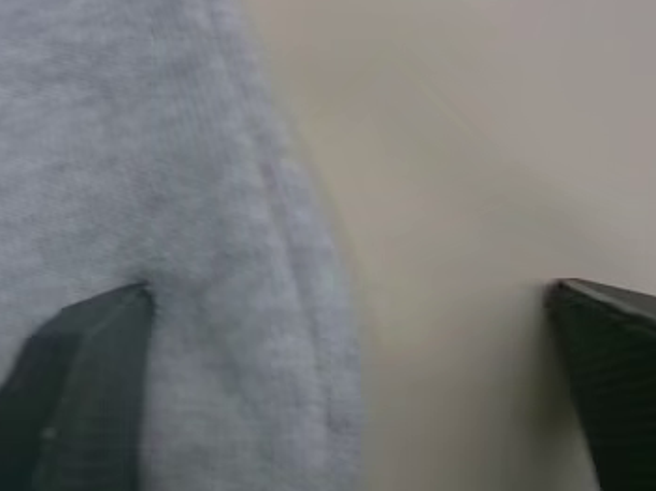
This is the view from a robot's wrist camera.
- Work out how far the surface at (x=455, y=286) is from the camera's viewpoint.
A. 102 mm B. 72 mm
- A
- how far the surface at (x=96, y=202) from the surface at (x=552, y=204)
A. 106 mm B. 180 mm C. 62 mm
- C
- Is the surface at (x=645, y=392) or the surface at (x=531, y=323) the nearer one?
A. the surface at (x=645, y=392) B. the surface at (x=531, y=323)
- A
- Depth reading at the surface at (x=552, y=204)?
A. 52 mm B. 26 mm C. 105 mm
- C
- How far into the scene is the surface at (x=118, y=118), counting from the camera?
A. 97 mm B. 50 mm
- A
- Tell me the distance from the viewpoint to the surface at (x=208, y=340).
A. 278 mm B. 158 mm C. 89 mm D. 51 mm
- C
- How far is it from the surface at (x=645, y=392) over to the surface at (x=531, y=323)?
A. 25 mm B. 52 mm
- A
